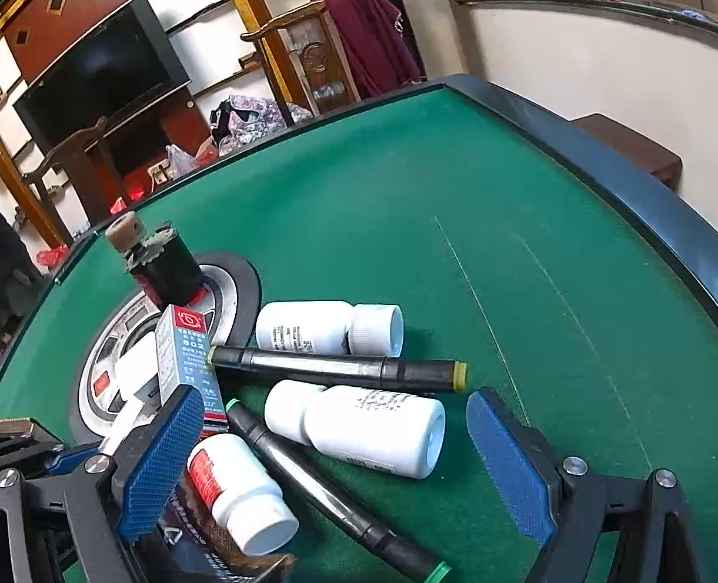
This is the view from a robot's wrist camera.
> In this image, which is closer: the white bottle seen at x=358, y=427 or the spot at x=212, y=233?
white bottle seen at x=358, y=427
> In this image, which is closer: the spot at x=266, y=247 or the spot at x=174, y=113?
spot at x=266, y=247
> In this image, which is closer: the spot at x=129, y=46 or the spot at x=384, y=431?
spot at x=384, y=431
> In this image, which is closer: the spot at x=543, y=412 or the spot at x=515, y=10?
spot at x=543, y=412
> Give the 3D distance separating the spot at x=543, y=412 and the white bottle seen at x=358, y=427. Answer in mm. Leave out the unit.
87
